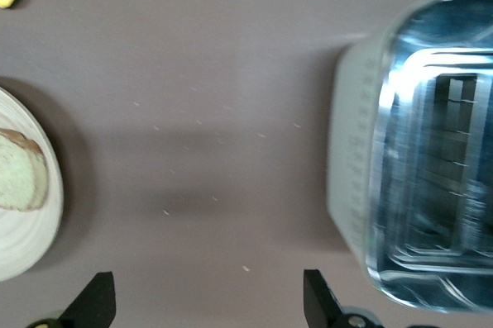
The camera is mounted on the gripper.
TCP to the bread @ (5, 164) along tool axis = 10.4 inches
wrist-cam end effector alignment to the bread @ (5, 164) = left: 11.2 inches, up: 0.9 inches
